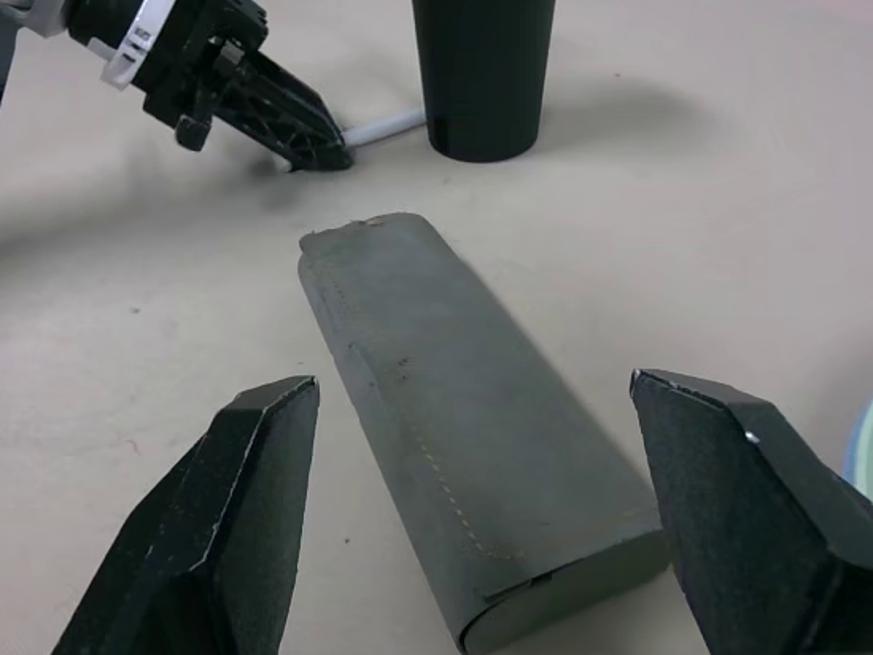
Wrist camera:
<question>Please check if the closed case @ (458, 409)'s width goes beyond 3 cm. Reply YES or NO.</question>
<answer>YES.</answer>
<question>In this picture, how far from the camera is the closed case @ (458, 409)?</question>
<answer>0.166 m.</answer>
